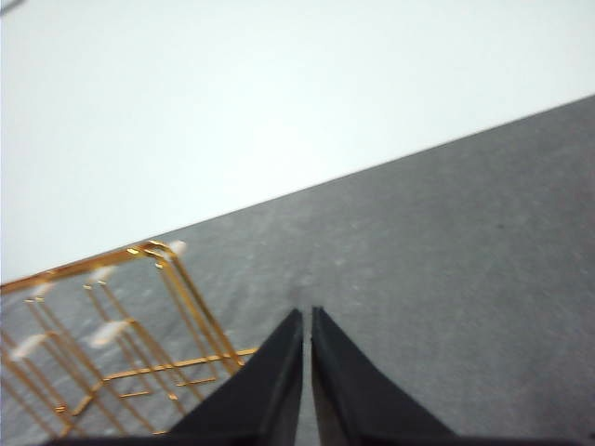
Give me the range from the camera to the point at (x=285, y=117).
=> 719 mm
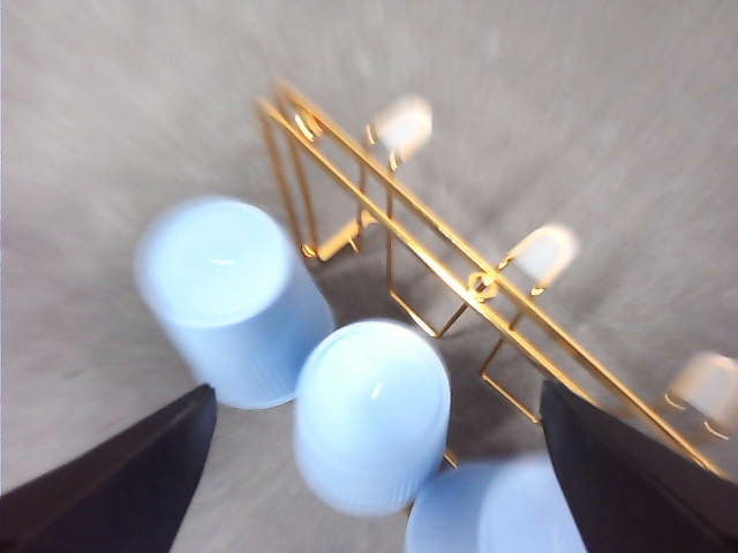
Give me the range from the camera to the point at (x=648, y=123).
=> 400 mm
